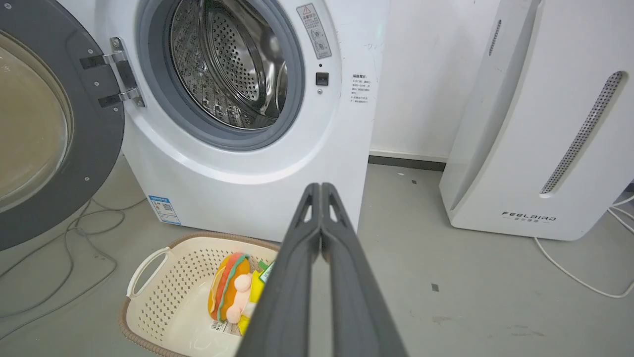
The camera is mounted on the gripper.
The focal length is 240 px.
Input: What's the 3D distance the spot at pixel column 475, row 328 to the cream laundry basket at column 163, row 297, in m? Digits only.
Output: 0.689
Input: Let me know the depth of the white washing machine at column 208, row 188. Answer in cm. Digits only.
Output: 61.3
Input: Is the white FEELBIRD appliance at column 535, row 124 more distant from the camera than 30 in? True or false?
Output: false
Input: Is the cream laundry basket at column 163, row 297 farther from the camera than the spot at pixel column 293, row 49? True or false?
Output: true
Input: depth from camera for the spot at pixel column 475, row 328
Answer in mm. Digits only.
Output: 526
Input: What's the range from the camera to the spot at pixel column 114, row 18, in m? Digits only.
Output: 0.433
